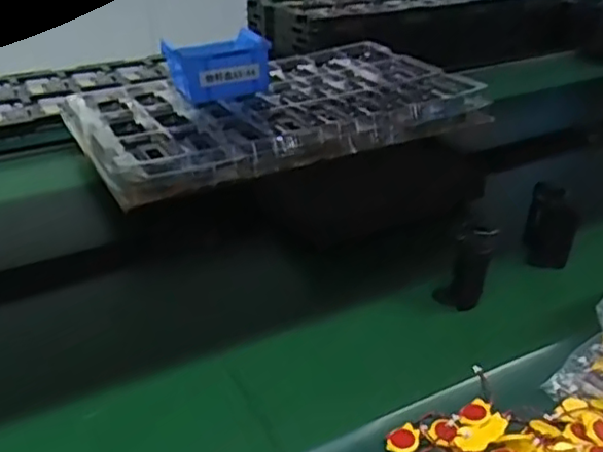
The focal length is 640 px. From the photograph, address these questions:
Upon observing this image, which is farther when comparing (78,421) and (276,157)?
(276,157)

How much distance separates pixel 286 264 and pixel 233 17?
0.99 m

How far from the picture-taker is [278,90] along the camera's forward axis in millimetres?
924

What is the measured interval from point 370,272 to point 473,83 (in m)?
0.37

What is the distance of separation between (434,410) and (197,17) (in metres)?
1.30

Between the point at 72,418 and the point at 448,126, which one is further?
the point at 448,126

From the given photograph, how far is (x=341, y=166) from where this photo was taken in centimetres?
63.0

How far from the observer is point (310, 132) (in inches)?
29.54

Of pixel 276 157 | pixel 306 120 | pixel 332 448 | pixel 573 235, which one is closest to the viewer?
pixel 332 448

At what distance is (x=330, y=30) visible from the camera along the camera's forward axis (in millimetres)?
1125

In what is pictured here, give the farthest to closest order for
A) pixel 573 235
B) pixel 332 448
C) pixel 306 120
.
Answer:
pixel 306 120, pixel 573 235, pixel 332 448

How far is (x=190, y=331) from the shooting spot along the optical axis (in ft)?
2.54

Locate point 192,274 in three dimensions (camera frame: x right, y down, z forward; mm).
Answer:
(-129, 58, 764)

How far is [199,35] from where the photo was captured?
5.090ft

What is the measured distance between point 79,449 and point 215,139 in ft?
1.31

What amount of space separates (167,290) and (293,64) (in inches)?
17.04

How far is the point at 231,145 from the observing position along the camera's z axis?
727 mm

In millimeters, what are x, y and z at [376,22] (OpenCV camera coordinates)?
(137, -376, 1181)

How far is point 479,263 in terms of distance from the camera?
0.55 m

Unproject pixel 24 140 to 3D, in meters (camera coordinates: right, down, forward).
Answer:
(-0.390, -0.121, 0.903)

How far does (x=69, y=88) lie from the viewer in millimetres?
1107

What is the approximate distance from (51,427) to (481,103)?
2.262 ft

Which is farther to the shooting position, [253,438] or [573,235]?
[573,235]
